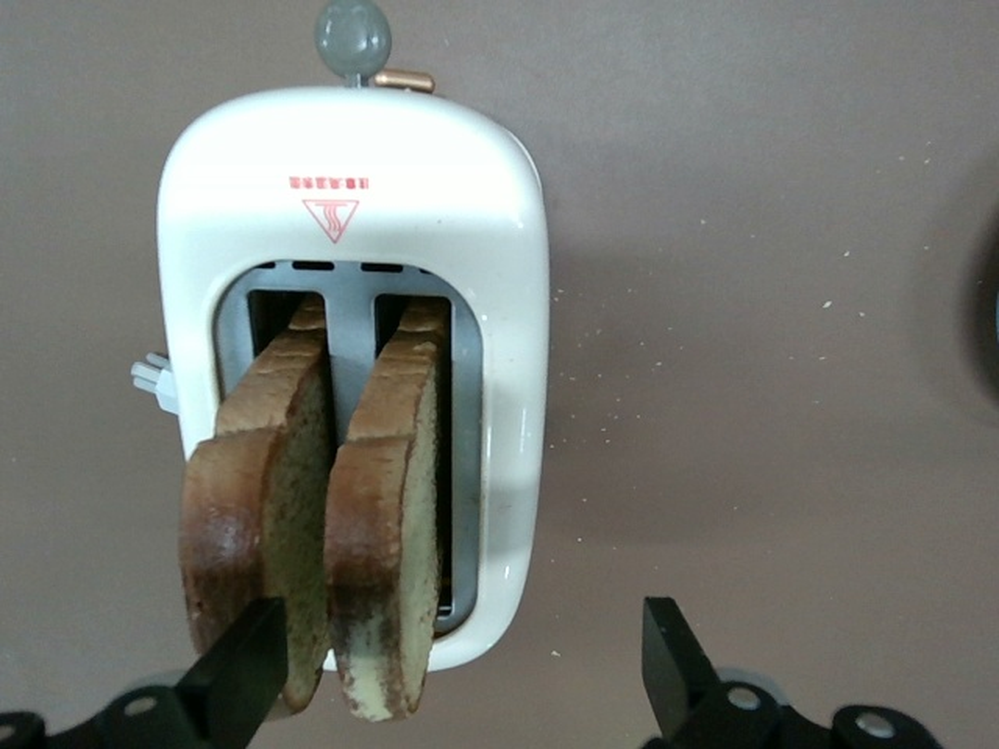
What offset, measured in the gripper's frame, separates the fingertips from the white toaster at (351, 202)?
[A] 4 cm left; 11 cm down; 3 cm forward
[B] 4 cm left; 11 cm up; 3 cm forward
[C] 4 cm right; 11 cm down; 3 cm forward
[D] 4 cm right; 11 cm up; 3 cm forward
B
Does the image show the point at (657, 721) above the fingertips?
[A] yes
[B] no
B
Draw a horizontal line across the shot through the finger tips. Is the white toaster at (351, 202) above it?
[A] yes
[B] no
A
